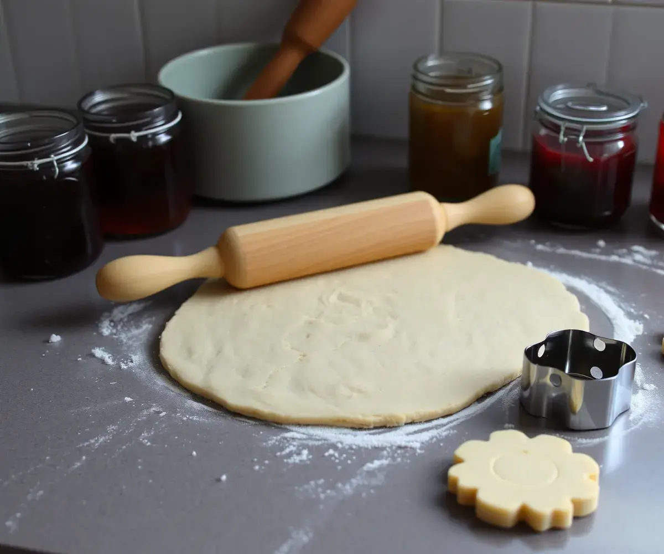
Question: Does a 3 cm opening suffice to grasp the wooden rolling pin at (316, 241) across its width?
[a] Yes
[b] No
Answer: [b]

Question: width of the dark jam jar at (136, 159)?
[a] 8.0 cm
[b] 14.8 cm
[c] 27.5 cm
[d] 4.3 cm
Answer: [a]

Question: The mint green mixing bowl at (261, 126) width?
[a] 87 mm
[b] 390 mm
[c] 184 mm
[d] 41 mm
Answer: [c]

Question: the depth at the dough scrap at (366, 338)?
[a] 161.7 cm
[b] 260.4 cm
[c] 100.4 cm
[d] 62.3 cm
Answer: [c]

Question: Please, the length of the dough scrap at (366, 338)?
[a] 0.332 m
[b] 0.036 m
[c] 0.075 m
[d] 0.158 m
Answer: [a]

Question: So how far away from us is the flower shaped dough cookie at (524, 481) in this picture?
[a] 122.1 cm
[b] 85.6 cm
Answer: [b]

